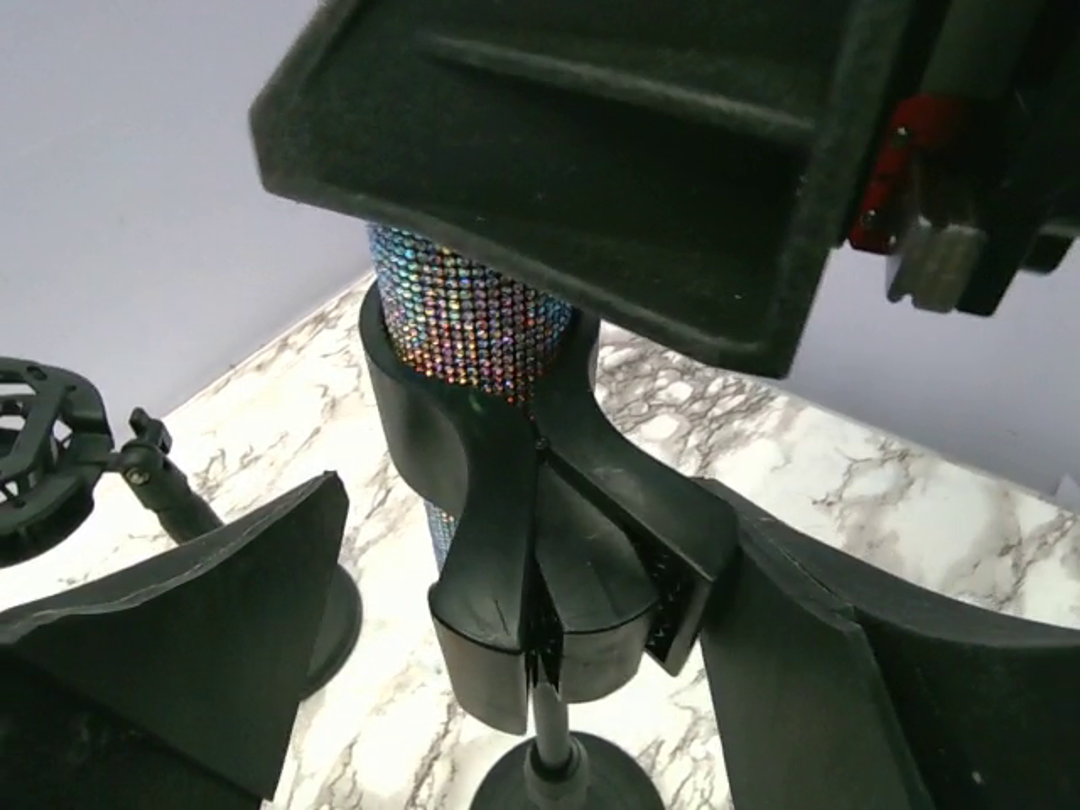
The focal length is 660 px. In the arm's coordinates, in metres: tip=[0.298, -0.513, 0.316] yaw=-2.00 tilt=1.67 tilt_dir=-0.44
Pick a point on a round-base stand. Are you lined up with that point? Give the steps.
Round-base stand: pixel (343, 616)
Going straight down, the gripper lands at: (516, 496)
Offset right in the picture ≈ -0.012 m
Offset up in the picture ≈ -0.056 m
Picture right, in the arm's axes = (cos(yaw), sin(yaw)) = (cos(-2.00), sin(-2.00)) = (-0.416, -0.909)
Picture up, in the arm's axes = (-sin(yaw), cos(yaw)) = (0.909, -0.416)
Move = offset right × picture right + offset up × picture up = -0.012 × (-0.416, -0.909) + (-0.056) × (0.909, -0.416) = (-0.046, 0.034) m
New position = tip + move = (0.298, -0.513) + (-0.046, 0.034) = (0.252, -0.479) m
Length of the move = √((-0.046)² + 0.034²) = 0.057 m
Lined up (within 0.02 m)? 0.057 ≥ 0.02, so no
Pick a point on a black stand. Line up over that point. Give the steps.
Black stand: pixel (156, 480)
Going straight down, the gripper lands at: (516, 496)
Offset right in the picture ≈ -0.193 m
Offset up in the picture ≈ 0.114 m
Picture right, in the arm's axes = (cos(yaw), sin(yaw)) = (cos(-2.00), sin(-2.00)) = (-0.416, -0.909)
Picture up, in the arm's axes = (-sin(yaw), cos(yaw)) = (0.909, -0.416)
Move = offset right × picture right + offset up × picture up = -0.193 × (-0.416, -0.909) + 0.114 × (0.909, -0.416) = (0.184, 0.128) m
New position = tip + move = (0.298, -0.513) + (0.184, 0.128) = (0.482, -0.385) m
Length of the move = √(0.184² + 0.128²) = 0.224 m
Lined up before the move (within 0.02 m)? 0.224 ≥ 0.02, so no
